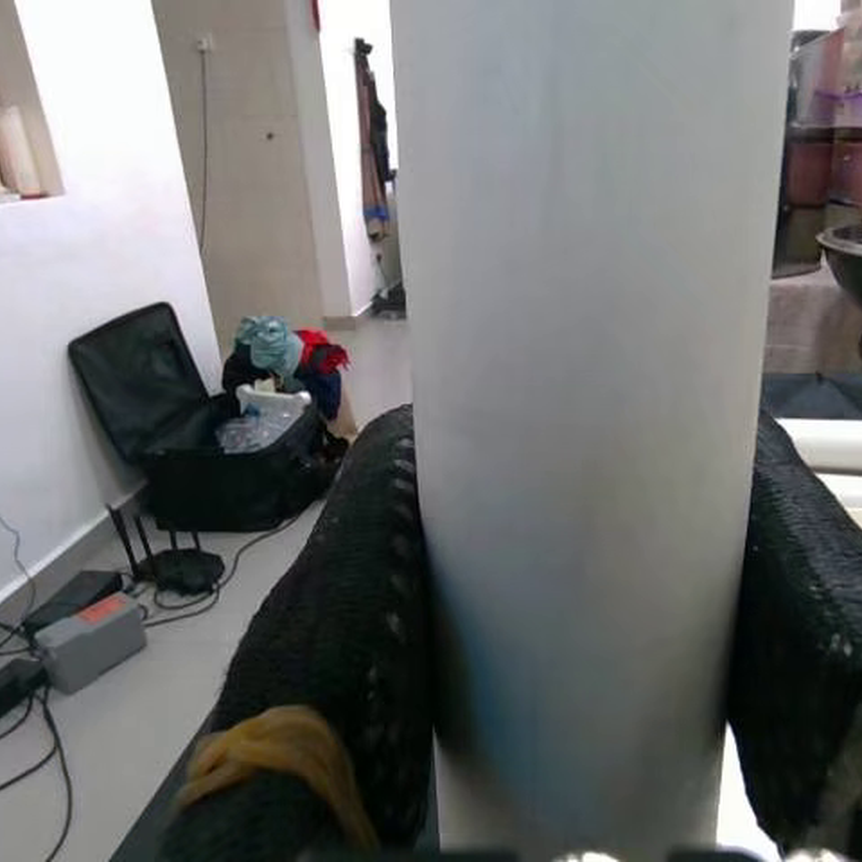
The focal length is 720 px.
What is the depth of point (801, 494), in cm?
6.9
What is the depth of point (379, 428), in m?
0.09
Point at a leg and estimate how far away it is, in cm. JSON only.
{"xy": [579, 360], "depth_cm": 5.6}
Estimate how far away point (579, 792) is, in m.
0.07
